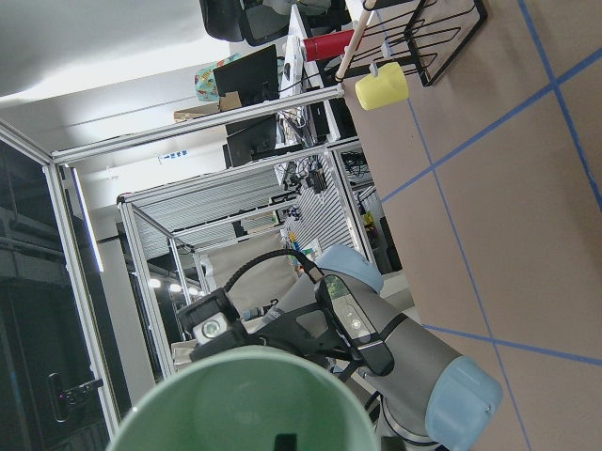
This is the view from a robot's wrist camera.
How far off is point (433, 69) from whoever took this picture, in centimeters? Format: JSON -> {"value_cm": 85.2}
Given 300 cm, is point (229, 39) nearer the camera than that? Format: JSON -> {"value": true}
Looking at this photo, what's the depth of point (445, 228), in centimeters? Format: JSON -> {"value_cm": 101.0}
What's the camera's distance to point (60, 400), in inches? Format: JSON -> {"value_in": 48.7}
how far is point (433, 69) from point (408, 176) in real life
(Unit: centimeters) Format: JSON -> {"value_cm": 32.5}
